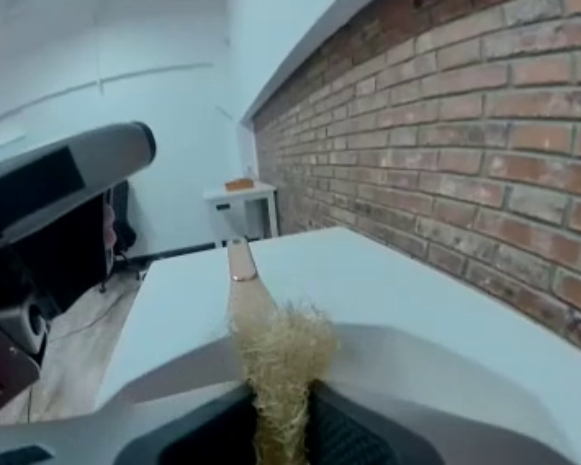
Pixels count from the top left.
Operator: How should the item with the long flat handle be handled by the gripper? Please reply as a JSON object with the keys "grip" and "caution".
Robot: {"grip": "Close the jaws firmly but gently around the item so that it does not twist.", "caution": "Avoid crushing or pulling out the fibres, and keep the long handle clear of obstacles."}
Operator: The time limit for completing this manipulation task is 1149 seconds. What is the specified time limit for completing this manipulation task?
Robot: The specified time limit is 1149 seconds.
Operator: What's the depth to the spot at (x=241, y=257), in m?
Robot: 0.31 m
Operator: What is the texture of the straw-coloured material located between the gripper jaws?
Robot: The material has a rough, tangled and fibrous texture.
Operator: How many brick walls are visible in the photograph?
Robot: There is one brick wall visible.
